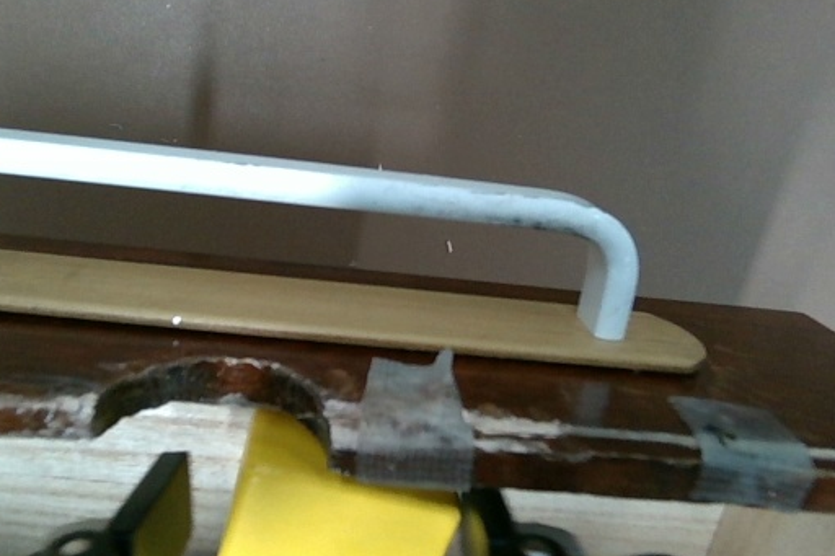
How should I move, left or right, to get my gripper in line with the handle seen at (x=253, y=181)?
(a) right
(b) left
(b)
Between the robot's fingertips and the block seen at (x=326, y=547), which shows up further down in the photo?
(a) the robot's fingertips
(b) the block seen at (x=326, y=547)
(b)
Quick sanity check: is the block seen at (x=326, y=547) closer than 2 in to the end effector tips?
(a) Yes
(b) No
(a)
